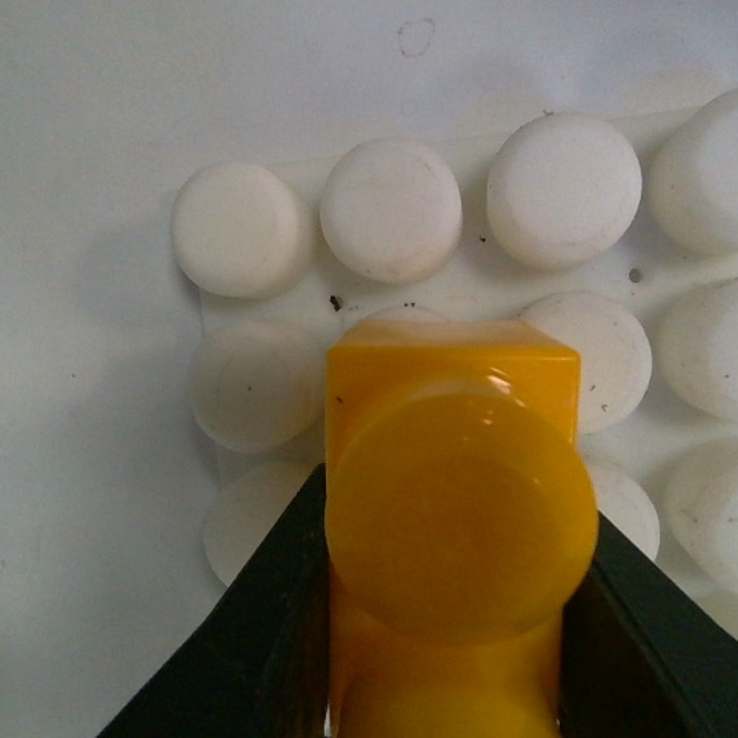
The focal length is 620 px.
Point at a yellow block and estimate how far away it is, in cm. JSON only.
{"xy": [462, 514], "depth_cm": 6.3}
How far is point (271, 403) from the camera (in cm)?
12.4
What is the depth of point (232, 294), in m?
0.128
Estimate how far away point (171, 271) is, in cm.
15.0
